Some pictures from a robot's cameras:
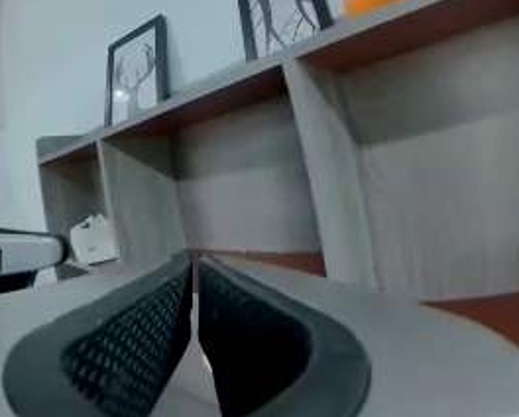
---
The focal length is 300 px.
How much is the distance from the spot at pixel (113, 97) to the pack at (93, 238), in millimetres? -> roughly 265 mm
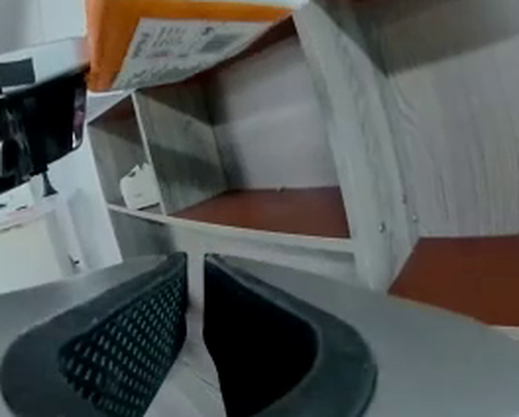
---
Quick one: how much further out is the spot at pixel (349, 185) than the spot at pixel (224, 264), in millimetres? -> roughly 121 mm
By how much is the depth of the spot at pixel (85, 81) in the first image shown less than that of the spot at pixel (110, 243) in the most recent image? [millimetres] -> 596 mm
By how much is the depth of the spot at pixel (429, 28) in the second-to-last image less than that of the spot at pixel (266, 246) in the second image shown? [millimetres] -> 319 mm
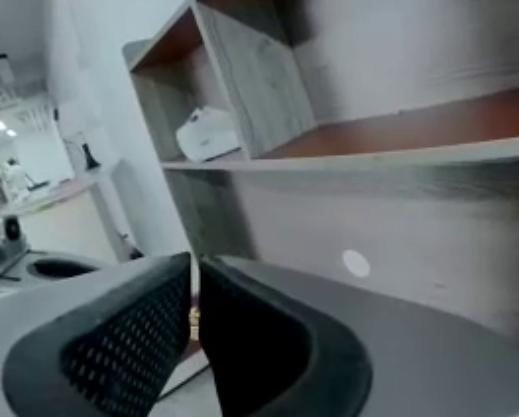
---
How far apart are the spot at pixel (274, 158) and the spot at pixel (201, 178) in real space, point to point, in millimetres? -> roughly 366 mm
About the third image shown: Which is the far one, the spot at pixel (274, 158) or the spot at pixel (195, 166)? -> the spot at pixel (195, 166)
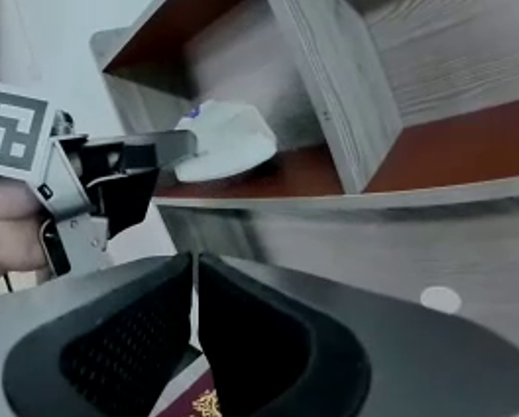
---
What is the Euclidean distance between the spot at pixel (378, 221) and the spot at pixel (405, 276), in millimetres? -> roughly 86 mm
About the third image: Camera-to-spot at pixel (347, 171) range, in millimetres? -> roughly 421 mm
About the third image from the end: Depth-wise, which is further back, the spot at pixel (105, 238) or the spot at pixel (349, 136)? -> the spot at pixel (105, 238)
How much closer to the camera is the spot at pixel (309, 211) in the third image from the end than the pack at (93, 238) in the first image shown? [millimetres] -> 156 mm
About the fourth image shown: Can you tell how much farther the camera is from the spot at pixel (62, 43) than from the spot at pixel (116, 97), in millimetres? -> roughly 323 mm
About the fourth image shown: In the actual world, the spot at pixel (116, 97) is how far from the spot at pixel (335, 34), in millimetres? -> roughly 320 mm
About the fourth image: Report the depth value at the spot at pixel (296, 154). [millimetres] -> roughly 360 mm
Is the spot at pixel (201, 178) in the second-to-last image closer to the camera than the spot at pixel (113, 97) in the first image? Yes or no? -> no
